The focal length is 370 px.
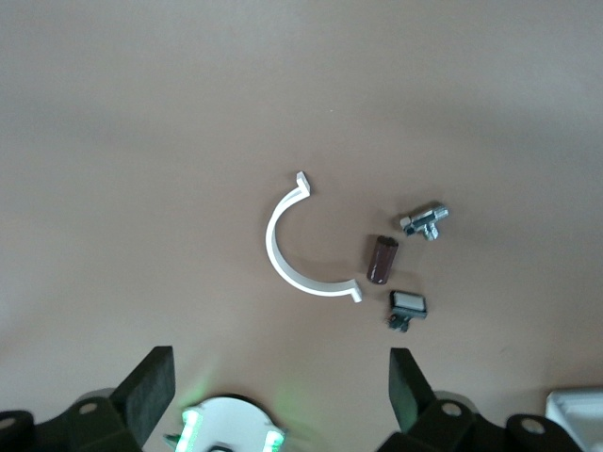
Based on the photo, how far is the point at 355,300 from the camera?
512 millimetres

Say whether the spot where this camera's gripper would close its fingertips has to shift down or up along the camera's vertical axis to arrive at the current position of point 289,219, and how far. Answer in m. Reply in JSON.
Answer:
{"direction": "up", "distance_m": 0.076}

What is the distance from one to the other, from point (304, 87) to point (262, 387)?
19.86 inches

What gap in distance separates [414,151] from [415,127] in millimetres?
28

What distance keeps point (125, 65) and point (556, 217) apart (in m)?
0.56

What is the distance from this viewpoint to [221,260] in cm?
53.6

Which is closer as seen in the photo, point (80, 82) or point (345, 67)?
point (345, 67)

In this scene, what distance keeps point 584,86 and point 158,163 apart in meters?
0.51

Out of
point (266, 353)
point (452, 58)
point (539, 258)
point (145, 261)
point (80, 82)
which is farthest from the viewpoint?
point (266, 353)

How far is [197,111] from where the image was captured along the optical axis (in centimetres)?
44.4

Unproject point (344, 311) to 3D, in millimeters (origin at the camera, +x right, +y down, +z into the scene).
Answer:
(60, 123, 553)

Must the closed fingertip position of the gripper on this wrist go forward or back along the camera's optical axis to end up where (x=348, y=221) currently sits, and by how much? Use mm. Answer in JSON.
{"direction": "forward", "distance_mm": 323}

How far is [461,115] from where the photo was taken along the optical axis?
414 mm

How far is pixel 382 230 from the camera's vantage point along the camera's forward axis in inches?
19.19

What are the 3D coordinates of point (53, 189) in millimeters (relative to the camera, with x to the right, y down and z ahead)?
(-357, -57, 514)

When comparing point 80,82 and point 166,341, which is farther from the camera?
point 166,341

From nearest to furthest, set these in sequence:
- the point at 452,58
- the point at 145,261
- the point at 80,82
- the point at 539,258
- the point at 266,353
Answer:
the point at 452,58 < the point at 80,82 < the point at 539,258 < the point at 145,261 < the point at 266,353

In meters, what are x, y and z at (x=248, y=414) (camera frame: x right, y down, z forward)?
(-0.102, 0.335, 0.658)

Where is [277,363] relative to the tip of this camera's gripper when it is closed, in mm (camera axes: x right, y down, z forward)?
(-35, 162, 451)

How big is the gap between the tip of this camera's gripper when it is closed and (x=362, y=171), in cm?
33.1

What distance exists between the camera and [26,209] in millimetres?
534

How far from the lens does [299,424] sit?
679mm

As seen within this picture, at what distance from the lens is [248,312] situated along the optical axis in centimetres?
57.4

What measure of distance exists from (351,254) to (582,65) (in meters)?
0.33

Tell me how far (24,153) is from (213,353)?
1.340ft

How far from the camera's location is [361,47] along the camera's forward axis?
0.40m

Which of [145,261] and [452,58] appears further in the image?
[145,261]
